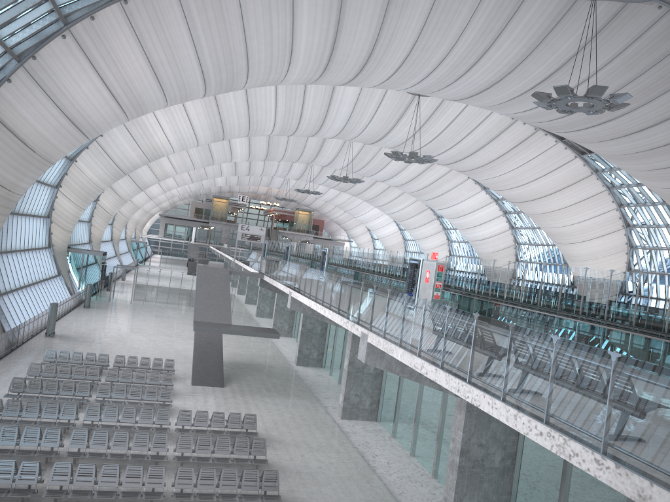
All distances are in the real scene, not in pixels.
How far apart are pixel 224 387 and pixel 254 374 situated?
3.33 metres

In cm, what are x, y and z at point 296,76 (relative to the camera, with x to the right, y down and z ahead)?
(-203, -926, 3082)

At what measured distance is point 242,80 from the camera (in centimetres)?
2941

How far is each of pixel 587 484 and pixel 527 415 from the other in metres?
6.35

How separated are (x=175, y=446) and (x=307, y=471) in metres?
3.98

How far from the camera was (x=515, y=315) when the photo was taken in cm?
1608

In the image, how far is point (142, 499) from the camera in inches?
531

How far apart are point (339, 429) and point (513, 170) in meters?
35.5

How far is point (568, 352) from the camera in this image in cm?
662

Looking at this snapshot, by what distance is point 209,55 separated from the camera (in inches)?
1028

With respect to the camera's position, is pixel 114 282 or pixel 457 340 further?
pixel 114 282

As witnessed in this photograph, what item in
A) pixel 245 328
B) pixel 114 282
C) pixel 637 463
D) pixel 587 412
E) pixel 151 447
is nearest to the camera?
pixel 637 463

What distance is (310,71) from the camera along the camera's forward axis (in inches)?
1187

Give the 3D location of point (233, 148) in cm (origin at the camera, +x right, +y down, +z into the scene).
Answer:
(-1087, -1108, 6241)

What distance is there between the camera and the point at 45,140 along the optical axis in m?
26.1

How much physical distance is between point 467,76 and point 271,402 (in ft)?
65.1

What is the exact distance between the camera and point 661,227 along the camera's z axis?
47.8 metres

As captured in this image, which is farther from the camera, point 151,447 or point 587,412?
point 151,447

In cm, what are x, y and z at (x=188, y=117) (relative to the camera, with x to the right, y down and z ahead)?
(-1072, -976, 4254)

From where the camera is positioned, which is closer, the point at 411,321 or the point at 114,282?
the point at 411,321

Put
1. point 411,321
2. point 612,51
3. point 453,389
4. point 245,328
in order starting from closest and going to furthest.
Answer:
1. point 453,389
2. point 411,321
3. point 245,328
4. point 612,51

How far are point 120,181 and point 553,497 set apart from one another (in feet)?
182

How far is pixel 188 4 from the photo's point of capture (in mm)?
23257
